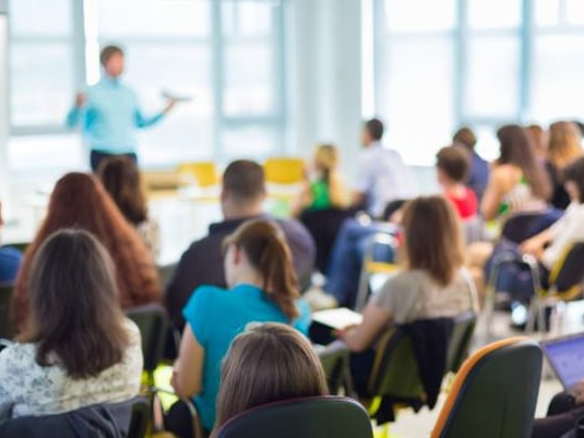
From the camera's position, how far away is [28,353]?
306 cm

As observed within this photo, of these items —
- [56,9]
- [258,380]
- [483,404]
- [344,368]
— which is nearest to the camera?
[258,380]

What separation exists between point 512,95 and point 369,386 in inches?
279

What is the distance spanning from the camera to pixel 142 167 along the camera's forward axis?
11.1 metres

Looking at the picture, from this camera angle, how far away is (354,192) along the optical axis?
8.66 meters

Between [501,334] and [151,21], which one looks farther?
[151,21]

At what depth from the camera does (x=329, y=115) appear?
478 inches

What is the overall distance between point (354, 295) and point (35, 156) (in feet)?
12.7

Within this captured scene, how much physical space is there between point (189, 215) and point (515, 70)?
3478 mm

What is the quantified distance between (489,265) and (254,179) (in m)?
2.05

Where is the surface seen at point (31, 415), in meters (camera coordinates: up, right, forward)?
(-0.53, -0.70, 3.04)

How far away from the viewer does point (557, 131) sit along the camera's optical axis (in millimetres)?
7590

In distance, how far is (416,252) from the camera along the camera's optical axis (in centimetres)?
436

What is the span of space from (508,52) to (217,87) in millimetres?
2992

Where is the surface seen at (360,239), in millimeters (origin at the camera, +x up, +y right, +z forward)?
(-138, 457, 7548)

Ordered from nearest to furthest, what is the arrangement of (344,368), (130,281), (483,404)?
1. (483,404)
2. (344,368)
3. (130,281)

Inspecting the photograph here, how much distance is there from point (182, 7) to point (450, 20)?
2698 mm

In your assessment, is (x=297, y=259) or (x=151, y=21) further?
(x=151, y=21)

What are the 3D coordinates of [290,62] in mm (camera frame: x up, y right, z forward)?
(1686, -12, 12258)

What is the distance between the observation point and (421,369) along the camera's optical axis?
418 centimetres

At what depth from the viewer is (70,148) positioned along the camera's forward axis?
1058 cm

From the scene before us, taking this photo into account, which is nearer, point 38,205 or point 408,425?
point 408,425

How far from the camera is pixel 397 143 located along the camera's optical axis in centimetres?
1215
